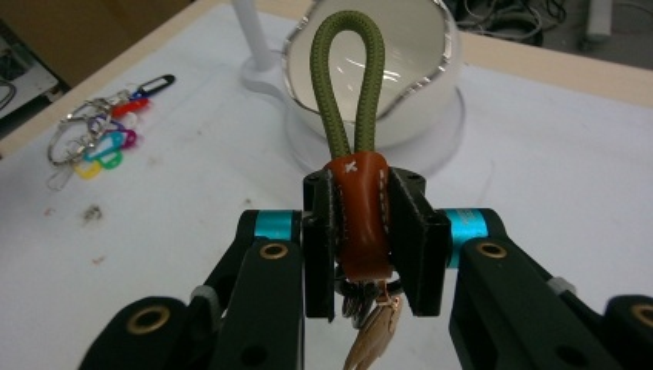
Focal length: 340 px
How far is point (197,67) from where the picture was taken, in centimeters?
42.9cm.

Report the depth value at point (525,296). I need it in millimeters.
56mm from the camera.

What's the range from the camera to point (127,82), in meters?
I'd say 0.439m.

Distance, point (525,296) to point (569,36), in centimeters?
About 162.4cm, straight-line.

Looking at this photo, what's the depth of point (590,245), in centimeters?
I'd estimate 22.6cm.

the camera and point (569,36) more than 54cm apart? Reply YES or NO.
YES

